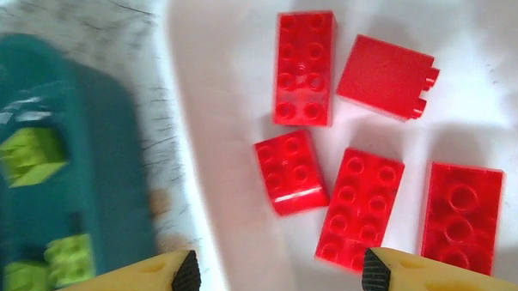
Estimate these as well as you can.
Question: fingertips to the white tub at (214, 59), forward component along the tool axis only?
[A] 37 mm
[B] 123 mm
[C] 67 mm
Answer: [B]

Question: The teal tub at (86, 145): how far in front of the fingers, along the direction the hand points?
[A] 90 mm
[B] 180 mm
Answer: [A]

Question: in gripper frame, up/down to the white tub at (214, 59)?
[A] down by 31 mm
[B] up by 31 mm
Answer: [B]

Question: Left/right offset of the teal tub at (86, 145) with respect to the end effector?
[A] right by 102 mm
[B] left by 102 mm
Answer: [B]

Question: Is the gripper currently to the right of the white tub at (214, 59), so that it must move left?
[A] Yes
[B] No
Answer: [A]

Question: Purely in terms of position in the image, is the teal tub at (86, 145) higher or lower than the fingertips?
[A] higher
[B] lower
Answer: [A]

